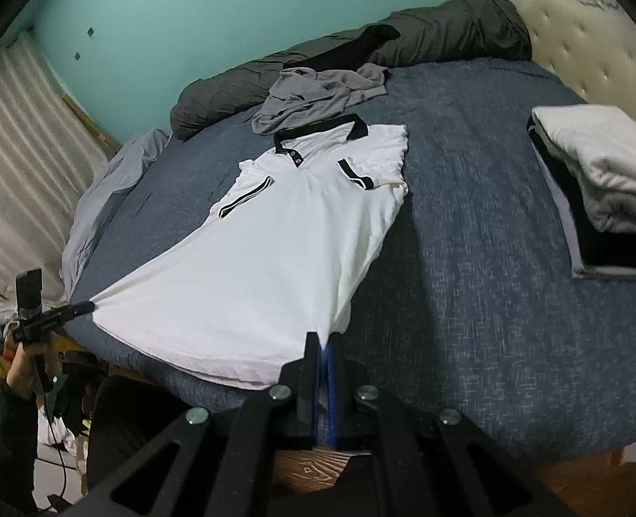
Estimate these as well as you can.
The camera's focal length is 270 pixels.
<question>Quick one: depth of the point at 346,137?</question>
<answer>23.6 inches</answer>
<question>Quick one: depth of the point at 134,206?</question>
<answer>39.5 inches</answer>
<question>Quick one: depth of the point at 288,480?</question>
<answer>23.0 inches</answer>
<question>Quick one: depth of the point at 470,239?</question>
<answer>13.0 inches</answer>
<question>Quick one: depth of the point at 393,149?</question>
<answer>19.9 inches</answer>
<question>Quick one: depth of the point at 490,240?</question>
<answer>12.3 inches</answer>
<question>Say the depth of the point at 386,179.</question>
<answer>18.3 inches</answer>
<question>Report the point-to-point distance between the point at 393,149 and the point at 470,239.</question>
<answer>10.7 inches</answer>
